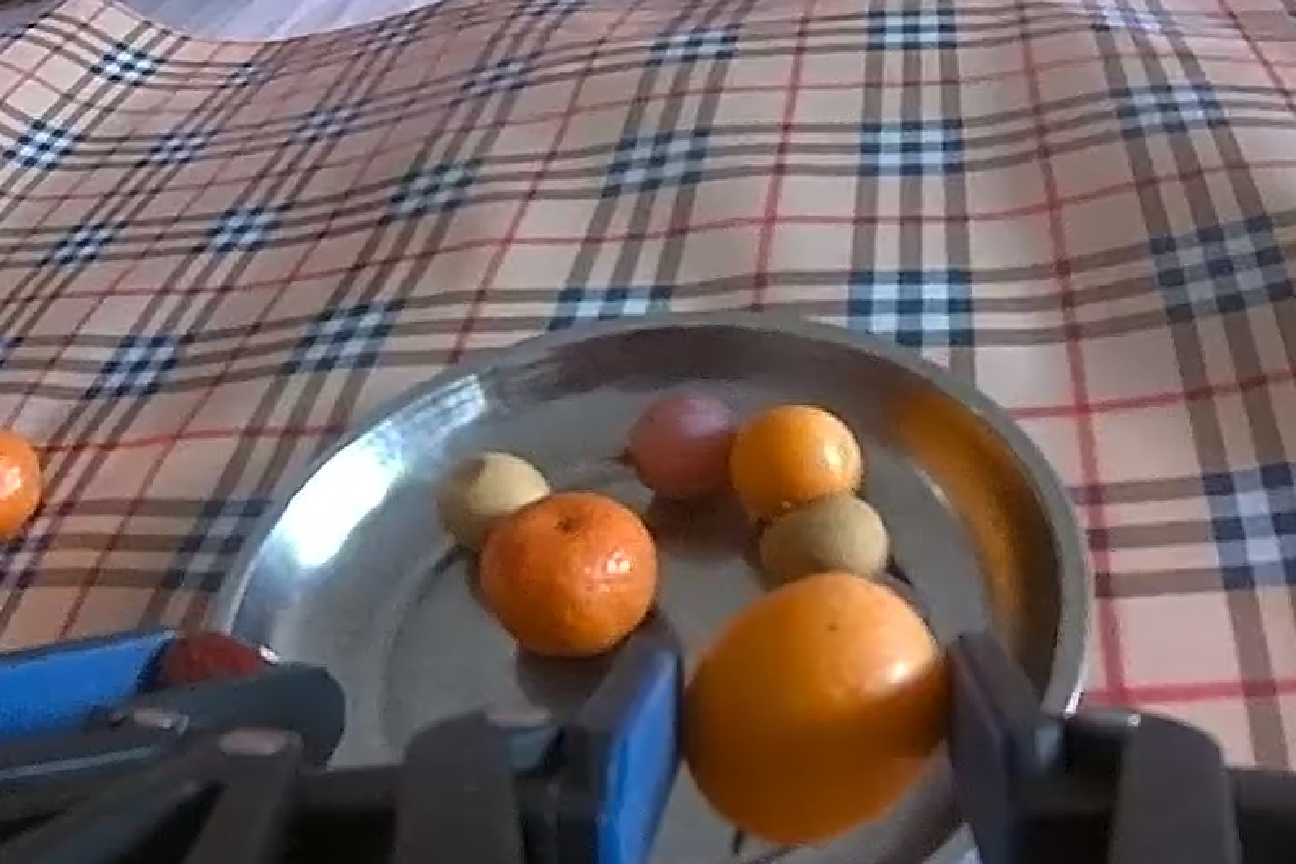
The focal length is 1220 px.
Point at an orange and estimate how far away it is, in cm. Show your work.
Position in the image: (814, 711)
Edges: (698, 786), (928, 633)
Apparent span = √((928 - 698)² + (786 - 633)²) = 276 px
Real span ≈ 3.1 cm
Distance = focal length × real span / apparent span = 1220 × 3.1 / 276 = 13.7 cm
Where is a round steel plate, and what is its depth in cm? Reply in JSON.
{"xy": [354, 578], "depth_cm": 31.3}
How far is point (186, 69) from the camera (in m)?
0.687
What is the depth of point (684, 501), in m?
0.334
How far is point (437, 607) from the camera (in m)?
0.312
